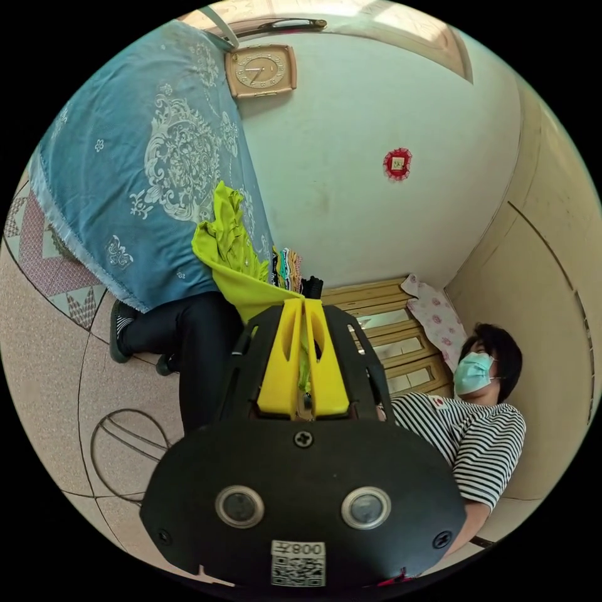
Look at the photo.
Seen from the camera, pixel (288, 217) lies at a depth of one hundred eighty-four centimetres.
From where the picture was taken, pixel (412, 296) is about two hundred sixty-eight centimetres away.
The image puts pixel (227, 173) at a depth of seventy-five centimetres.
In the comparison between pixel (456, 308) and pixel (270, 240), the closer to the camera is pixel (270, 240).
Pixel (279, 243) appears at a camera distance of two hundred fourteen centimetres.
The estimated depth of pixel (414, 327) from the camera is two hundred forty-eight centimetres.
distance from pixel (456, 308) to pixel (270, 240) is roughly four hundred ten centimetres
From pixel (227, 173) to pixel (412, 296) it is three hundred five centimetres.
